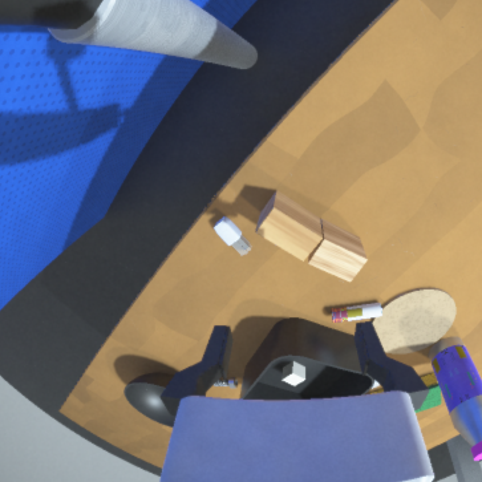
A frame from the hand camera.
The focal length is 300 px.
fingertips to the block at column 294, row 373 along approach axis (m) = 0.102
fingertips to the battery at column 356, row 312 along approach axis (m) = 0.109
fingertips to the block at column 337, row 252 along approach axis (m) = 0.086
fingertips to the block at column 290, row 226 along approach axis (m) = 0.088
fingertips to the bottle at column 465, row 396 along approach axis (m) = 0.029
